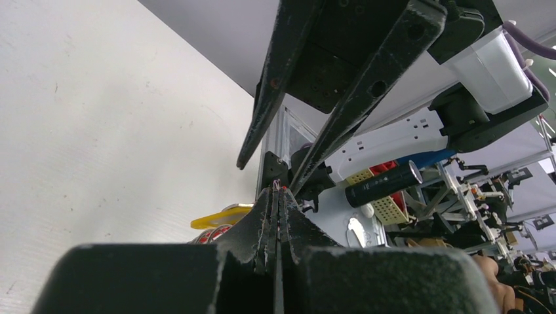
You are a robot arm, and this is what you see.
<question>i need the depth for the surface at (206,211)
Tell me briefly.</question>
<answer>Depth: 454 millimetres.</answer>
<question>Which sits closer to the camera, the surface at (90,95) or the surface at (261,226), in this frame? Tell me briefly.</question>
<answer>The surface at (261,226) sits closer.</answer>
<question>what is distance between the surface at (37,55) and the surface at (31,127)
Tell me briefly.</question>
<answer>The distance is about 107 millimetres.</answer>
